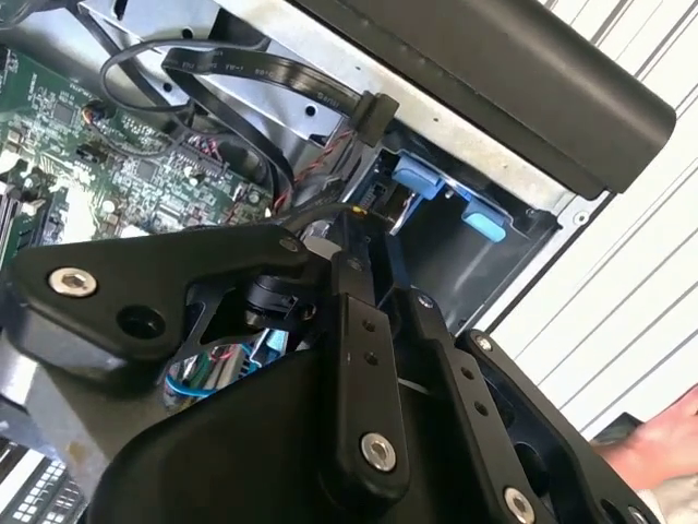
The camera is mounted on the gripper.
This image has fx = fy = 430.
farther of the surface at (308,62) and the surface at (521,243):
surface at (521,243)
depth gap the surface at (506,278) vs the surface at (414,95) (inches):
1.5
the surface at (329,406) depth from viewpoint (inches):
2.8
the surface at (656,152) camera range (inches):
5.4
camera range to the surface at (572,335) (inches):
14.5
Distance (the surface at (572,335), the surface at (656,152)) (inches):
10.5
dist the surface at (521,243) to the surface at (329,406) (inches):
4.8
